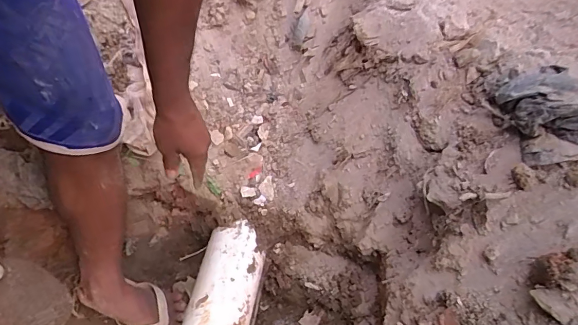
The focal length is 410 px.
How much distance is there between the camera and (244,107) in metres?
0.865

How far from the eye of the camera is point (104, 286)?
0.773m

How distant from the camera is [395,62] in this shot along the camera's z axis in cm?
69.7

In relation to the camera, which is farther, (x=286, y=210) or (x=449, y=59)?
(x=286, y=210)

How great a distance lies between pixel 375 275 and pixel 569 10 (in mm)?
561

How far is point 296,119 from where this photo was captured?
84.6 cm

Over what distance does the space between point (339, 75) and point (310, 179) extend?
8.40 inches

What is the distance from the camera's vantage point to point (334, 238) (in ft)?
2.582

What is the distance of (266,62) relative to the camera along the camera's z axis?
0.895 metres

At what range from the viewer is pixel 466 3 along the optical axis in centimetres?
70.1

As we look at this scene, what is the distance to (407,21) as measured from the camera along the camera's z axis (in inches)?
27.55

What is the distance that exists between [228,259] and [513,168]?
0.496 meters

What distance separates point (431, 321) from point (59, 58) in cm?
58.2

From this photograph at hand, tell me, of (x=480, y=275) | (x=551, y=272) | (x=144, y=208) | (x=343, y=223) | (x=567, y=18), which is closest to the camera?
(x=551, y=272)

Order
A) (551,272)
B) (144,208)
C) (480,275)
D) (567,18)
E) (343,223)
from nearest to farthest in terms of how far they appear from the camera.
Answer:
(551,272) → (480,275) → (567,18) → (343,223) → (144,208)

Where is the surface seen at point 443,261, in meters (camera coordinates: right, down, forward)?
(0.227, 0.145, 0.576)

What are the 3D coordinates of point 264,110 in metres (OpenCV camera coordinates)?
(-0.050, -0.108, 0.868)

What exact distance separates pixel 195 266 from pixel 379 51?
0.602 m

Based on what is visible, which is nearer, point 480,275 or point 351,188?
point 480,275

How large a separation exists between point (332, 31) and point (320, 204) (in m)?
0.355

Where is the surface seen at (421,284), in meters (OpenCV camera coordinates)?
(0.202, 0.185, 0.598)

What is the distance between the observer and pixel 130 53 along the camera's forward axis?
78.6cm

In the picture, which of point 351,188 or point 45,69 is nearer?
point 45,69
